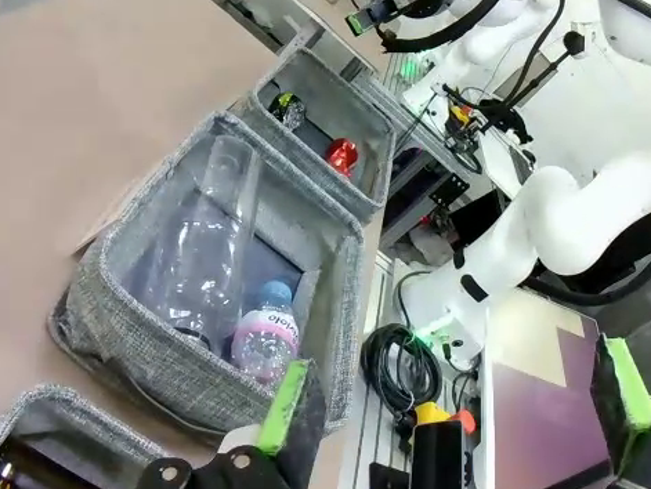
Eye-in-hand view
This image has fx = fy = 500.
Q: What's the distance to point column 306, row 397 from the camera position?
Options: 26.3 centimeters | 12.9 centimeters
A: 12.9 centimeters
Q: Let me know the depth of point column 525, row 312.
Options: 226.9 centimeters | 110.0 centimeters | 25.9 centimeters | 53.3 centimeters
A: 110.0 centimeters
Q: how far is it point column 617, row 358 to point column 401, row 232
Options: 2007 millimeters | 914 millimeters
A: 2007 millimeters
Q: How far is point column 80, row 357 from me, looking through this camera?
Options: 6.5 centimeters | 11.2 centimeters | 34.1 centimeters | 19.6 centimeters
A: 34.1 centimeters
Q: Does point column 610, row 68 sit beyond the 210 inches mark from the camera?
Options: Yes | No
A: No
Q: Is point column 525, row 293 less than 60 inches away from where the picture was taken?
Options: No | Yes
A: Yes
